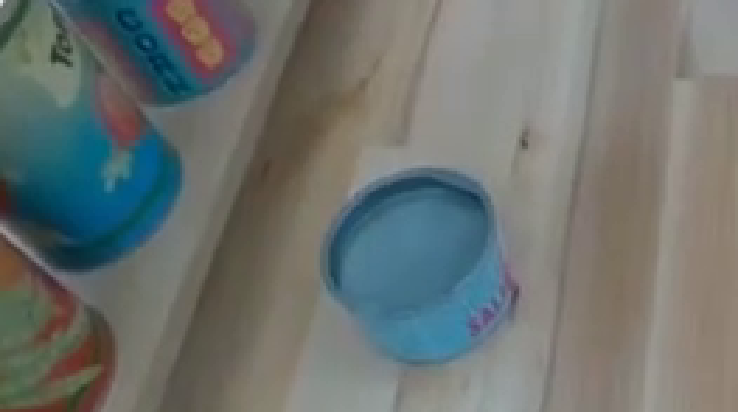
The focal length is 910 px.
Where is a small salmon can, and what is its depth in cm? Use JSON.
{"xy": [416, 273], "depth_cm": 32.6}
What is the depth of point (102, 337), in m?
0.312
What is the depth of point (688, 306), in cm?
31.5
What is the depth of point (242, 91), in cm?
37.4
